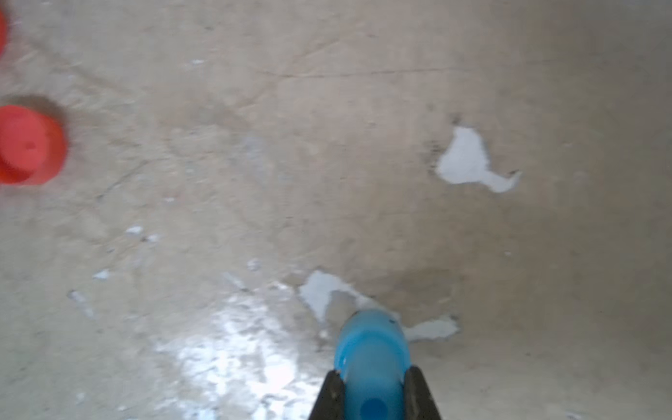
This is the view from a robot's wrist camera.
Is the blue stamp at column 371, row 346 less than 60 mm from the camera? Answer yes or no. no
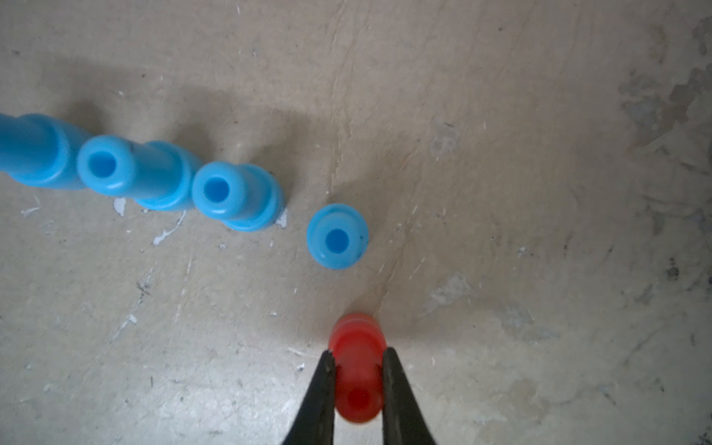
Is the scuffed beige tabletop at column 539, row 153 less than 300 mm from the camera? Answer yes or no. yes
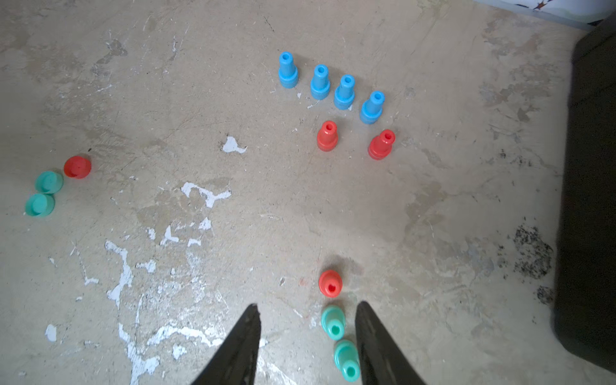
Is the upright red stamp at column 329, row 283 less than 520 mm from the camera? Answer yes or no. yes
